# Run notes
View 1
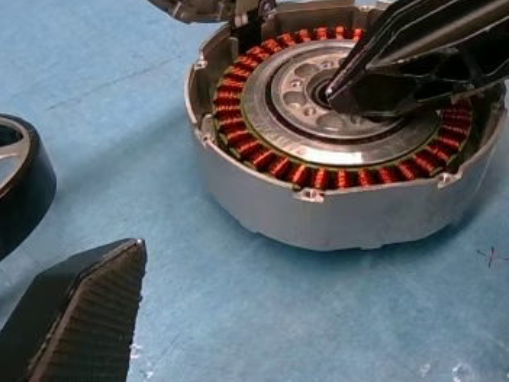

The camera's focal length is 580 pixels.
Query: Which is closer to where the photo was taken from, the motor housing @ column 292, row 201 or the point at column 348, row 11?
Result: motor housing @ column 292, row 201
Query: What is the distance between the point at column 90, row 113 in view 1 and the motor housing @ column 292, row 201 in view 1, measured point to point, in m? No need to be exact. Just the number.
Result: 0.10
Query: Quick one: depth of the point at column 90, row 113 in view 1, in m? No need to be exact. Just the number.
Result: 0.21
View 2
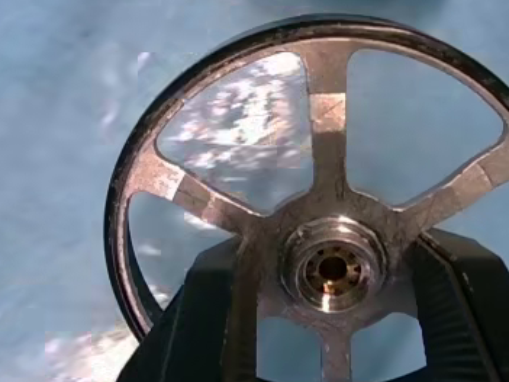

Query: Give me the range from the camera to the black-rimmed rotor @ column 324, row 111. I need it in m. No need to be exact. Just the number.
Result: 0.09
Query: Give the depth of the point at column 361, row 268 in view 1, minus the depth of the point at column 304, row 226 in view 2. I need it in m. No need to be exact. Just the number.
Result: 0.07
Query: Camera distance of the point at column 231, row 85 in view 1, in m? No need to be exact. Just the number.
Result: 0.17
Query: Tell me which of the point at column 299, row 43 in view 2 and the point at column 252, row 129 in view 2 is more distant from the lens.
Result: point at column 252, row 129 in view 2
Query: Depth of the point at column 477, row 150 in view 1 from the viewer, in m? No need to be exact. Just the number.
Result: 0.15
